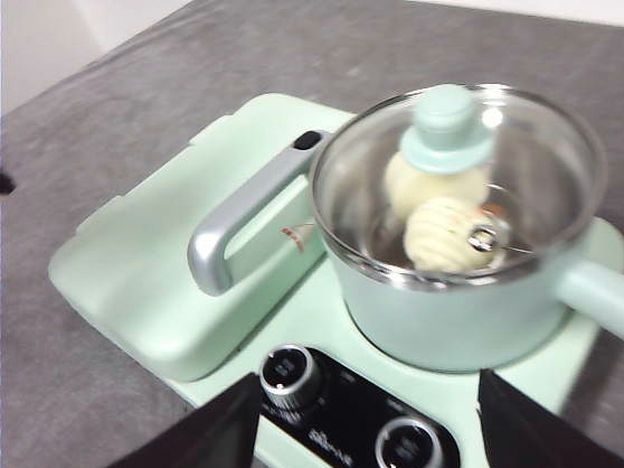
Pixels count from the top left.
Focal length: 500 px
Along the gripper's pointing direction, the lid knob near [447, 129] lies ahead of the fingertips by 15.0 cm.
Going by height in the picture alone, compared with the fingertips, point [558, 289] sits higher.
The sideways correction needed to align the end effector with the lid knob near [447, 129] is 3.9 cm right.
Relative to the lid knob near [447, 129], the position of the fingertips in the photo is lower.
